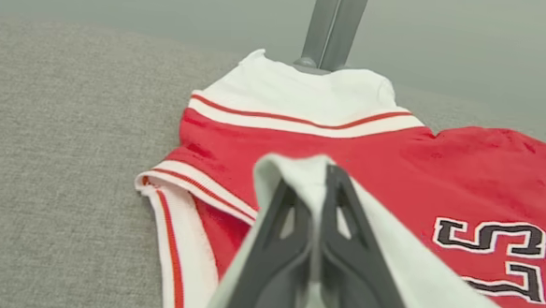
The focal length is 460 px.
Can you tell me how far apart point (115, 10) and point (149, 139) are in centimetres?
47.6

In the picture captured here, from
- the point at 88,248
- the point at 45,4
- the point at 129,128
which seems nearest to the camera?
the point at 88,248

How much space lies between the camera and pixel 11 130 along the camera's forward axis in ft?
0.794

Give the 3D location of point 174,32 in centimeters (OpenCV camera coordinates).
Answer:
(-14.5, -18.0, 68.1)

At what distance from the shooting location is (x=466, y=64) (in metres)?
0.716

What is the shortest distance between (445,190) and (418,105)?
0.435 ft

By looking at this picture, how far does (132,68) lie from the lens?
321 millimetres

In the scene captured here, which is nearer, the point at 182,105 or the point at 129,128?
the point at 129,128

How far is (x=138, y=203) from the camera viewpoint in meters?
0.218

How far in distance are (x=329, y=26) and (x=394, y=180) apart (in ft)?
1.528

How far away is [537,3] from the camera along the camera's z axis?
2.154ft

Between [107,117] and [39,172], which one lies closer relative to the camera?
[39,172]

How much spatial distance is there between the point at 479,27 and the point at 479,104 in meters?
0.327

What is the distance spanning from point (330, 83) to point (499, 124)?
6.01 inches

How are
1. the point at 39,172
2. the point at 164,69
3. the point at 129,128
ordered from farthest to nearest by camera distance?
the point at 164,69 > the point at 129,128 > the point at 39,172

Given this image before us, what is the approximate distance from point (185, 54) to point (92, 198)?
18.0 centimetres

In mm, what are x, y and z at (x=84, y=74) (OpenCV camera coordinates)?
(-121, -52, 300)

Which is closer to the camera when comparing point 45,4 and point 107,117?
point 107,117

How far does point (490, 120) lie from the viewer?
0.383m

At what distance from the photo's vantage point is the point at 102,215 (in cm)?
20.8

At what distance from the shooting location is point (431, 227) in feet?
0.796

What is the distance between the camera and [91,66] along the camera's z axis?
311 millimetres

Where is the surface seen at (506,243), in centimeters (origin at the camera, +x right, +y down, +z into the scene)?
(12.9, 5.0, 24.4)
